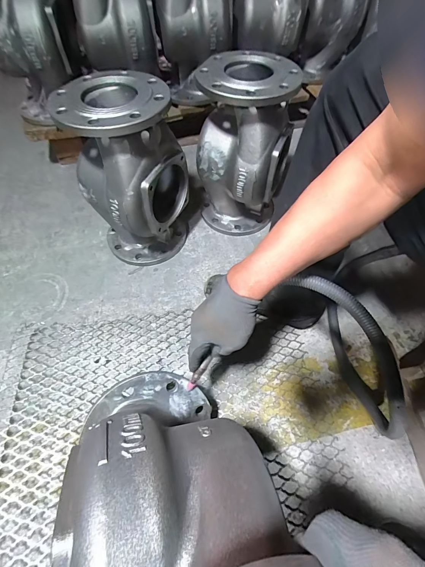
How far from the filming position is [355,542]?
6.23 inches

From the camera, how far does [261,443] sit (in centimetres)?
53.4

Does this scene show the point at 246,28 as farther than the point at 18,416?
Yes

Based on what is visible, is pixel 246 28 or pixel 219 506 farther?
pixel 246 28

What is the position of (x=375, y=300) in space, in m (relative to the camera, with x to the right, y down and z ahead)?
(0.396, 0.042, 0.701)

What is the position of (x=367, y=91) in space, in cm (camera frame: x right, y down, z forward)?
(18.9, -23.5, 35.3)

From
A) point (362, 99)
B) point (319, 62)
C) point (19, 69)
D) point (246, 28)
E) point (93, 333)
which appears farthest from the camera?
point (319, 62)

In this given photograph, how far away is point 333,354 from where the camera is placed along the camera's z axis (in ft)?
2.052

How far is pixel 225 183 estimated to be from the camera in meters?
0.710

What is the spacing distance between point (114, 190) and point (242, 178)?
27.9cm

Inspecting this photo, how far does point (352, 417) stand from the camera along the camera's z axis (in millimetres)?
561

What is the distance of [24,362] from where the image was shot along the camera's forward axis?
585 millimetres

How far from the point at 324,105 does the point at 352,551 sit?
0.460m

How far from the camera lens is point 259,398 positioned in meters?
0.579

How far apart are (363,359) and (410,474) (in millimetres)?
211

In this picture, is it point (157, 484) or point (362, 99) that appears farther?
point (362, 99)

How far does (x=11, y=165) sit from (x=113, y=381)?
0.863 m

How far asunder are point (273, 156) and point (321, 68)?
69.1cm

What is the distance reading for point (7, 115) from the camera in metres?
1.135

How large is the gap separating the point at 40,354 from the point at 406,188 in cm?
68.1

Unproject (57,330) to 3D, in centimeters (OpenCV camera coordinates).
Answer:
(-34.2, 10.5, 63.9)

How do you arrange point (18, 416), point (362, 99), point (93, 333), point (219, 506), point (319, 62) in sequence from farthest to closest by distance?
point (319, 62)
point (93, 333)
point (18, 416)
point (362, 99)
point (219, 506)

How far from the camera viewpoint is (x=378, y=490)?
0.501 m
